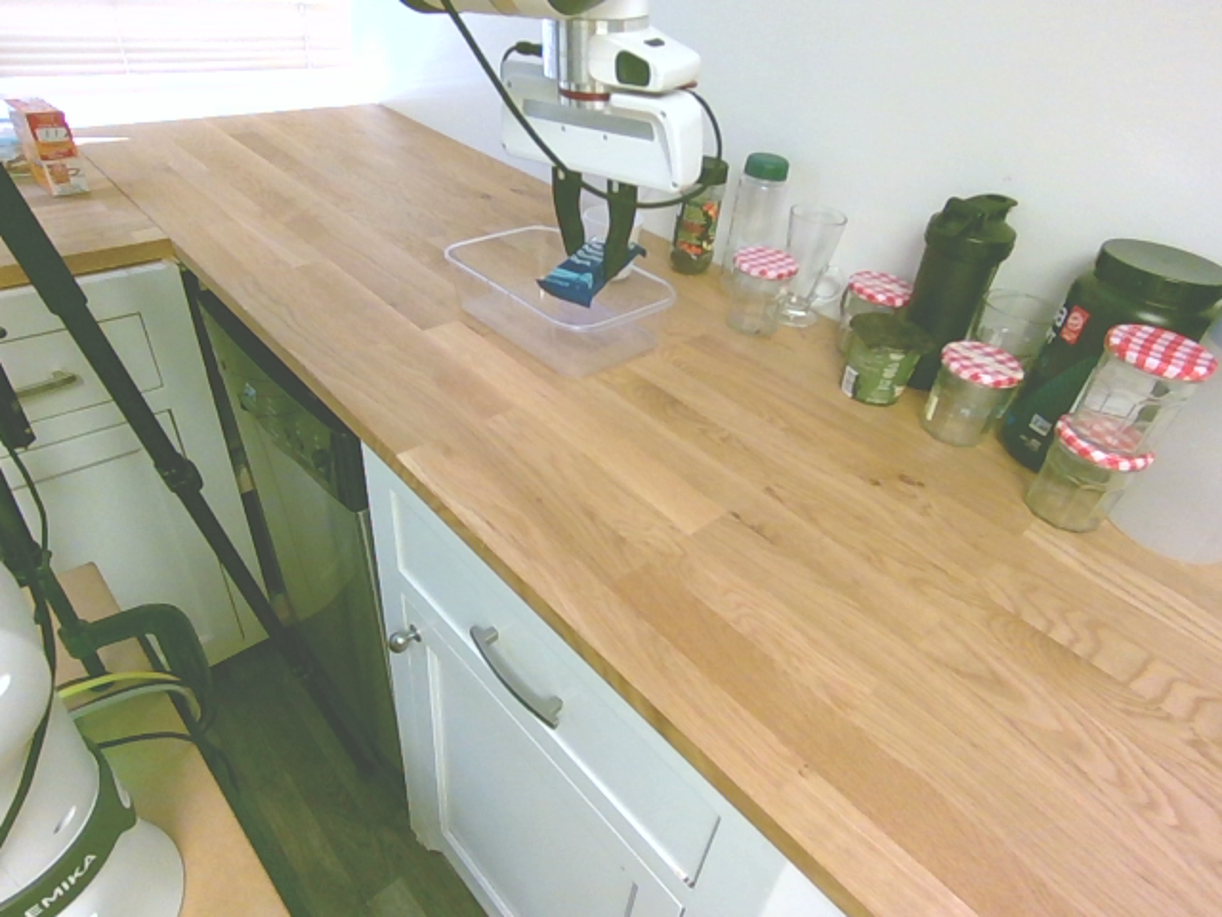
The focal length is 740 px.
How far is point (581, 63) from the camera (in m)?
0.587
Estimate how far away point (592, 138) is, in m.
0.641
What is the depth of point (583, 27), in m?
0.572
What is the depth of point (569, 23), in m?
0.574
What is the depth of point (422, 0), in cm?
54.8
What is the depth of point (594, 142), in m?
0.642
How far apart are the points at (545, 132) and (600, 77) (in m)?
0.095
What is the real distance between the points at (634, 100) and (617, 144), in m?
0.045
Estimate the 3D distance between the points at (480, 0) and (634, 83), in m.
0.127
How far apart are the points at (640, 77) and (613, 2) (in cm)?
5.7
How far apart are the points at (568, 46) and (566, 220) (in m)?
0.160
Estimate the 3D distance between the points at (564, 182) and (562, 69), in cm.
10.9
